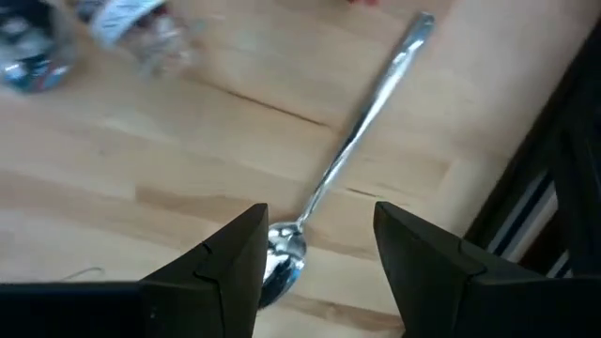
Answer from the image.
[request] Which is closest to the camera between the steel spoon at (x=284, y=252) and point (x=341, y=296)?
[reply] The steel spoon at (x=284, y=252).
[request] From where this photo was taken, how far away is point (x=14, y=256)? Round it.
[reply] 20 cm.
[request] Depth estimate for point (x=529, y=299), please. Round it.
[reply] 4 cm.
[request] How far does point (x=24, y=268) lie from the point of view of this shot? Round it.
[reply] 20 cm.
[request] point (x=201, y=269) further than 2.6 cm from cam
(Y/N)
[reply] Y.
